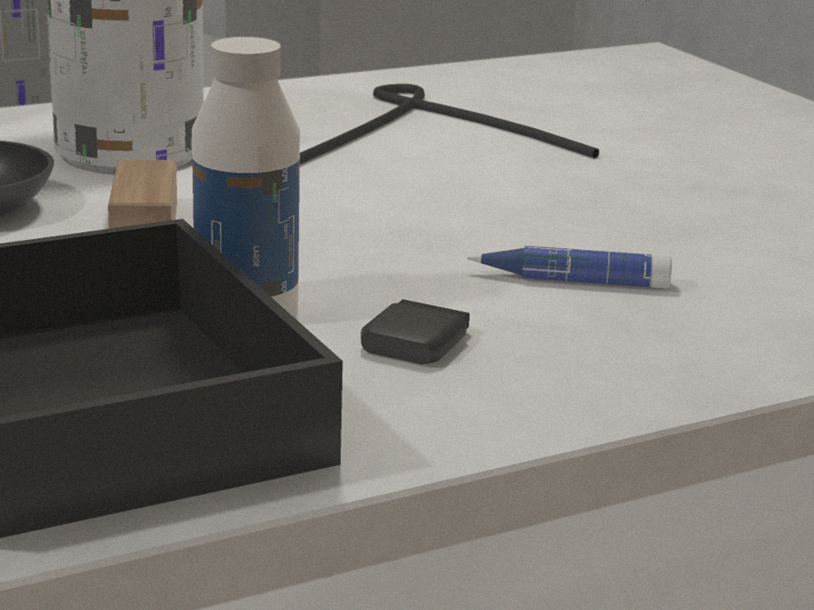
**Question:** Depth estimate for the plug near x=415, y=331, please.
A. 139.7 centimetres
B. 273.7 centimetres
C. 71.3 centimetres
D. 36.4 centimetres
**Answer:** C

**Question:** Depth reading at the block near x=142, y=192?
A. 38.0 centimetres
B. 8.0 centimetres
C. 17.4 centimetres
D. 82.9 centimetres
**Answer:** D

**Question:** How far back from the lens is the spot at x=540, y=529?
A. 373.0 centimetres
B. 202.3 centimetres
**Answer:** B

**Question:** The bottle near x=249, y=167 closer than 40 centimetres to the lens?
A. No
B. Yes
**Answer:** A

